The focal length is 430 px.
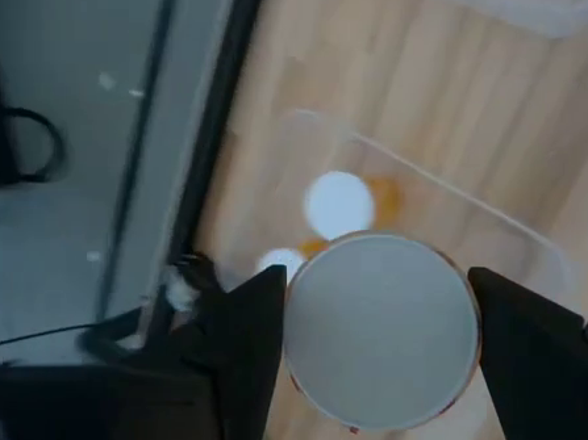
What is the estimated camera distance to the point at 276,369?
3.84 inches

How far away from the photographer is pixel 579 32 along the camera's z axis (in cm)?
24.1

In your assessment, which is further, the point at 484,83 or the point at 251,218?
the point at 251,218

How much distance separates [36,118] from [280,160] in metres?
1.865

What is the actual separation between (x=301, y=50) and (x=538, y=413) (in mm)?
313

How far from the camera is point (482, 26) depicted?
26.7 centimetres

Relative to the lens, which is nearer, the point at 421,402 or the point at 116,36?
the point at 421,402

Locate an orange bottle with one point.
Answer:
(386,198)

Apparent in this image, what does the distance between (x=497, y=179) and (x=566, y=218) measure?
0.050 m

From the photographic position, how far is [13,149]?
1968mm

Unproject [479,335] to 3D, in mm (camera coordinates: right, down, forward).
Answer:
(40, 25, 89)

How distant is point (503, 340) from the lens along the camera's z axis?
0.080 m

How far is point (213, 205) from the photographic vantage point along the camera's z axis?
15.55 inches

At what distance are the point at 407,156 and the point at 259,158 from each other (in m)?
0.126

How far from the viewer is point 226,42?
0.346 m

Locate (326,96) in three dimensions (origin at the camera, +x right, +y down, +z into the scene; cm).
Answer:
(2.6, -9.5, 32.7)

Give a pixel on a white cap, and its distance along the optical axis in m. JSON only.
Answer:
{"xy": [340, 204], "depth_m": 0.257}

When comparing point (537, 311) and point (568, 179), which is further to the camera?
point (568, 179)

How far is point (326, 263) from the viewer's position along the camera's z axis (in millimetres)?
96
